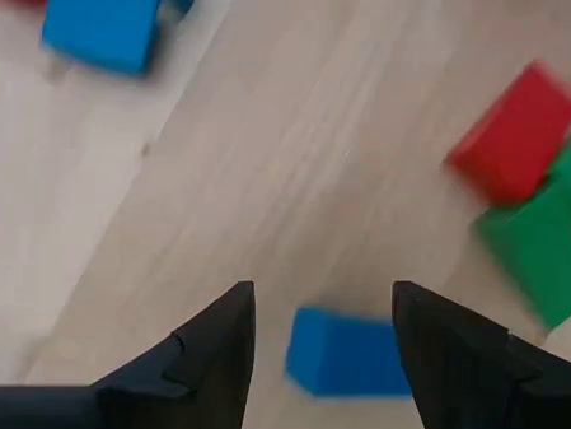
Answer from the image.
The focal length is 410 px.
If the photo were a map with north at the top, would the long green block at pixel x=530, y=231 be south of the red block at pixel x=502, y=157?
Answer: yes
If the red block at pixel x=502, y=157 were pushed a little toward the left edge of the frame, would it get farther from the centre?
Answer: no
